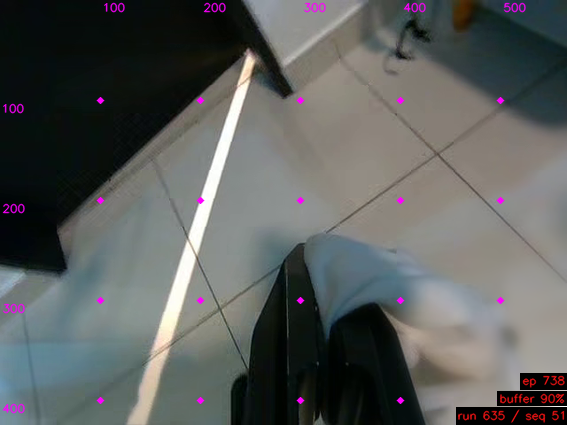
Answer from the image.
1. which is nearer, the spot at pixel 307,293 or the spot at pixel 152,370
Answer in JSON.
{"estimate": "spot at pixel 307,293"}
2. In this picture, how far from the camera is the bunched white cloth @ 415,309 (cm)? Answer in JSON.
{"estimate_cm": 7.6}
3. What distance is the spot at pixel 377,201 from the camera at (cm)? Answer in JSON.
{"estimate_cm": 79.0}
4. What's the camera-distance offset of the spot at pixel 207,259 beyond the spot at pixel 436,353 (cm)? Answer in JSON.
{"estimate_cm": 80.2}
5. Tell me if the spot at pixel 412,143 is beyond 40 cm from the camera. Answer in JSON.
{"estimate": true}
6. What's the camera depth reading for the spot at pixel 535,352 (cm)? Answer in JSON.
{"estimate_cm": 59.3}
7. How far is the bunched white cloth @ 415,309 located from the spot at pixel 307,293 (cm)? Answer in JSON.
{"estimate_cm": 2.3}
